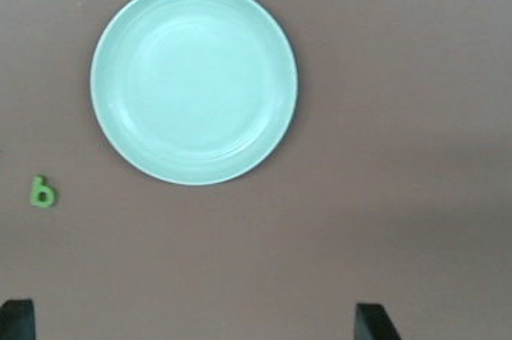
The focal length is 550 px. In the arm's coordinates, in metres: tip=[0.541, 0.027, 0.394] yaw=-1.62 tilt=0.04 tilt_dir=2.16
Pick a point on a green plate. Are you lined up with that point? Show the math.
Green plate: pixel (193, 82)
Going straight down, the gripper lands at: (234, 121)
Gap right in the picture ≈ -0.040 m
Gap up in the picture ≈ 0.040 m
Picture right, in the arm's axes = (cos(yaw), sin(yaw)) = (cos(-1.62), sin(-1.62)) = (-0.049, -0.999)
Picture up, in the arm's axes = (-sin(yaw), cos(yaw)) = (0.999, -0.049)
Move = gap right × picture right + gap up × picture up = -0.040 × (-0.049, -0.999) + 0.040 × (0.999, -0.049) = (0.042, 0.038) m
New position = tip + move = (0.541, 0.027) + (0.042, 0.038) = (0.583, 0.065) m
Length of the move = √(0.042² + 0.038²) = 0.057 m
Lined up (within 0.02 m)? 0.057 ≥ 0.02, so no
